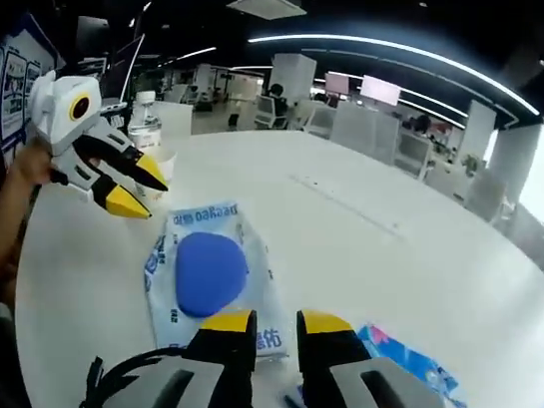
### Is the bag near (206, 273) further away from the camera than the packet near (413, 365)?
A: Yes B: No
A: Yes

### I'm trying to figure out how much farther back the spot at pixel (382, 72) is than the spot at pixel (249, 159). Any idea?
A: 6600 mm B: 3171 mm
B: 3171 mm

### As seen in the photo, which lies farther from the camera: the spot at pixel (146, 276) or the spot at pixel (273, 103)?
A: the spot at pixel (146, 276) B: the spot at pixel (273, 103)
B: the spot at pixel (273, 103)

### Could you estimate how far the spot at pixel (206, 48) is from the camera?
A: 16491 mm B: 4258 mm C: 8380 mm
B: 4258 mm

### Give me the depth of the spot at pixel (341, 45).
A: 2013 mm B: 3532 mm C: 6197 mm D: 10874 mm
B: 3532 mm

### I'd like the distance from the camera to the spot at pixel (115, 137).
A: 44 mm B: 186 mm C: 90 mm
B: 186 mm

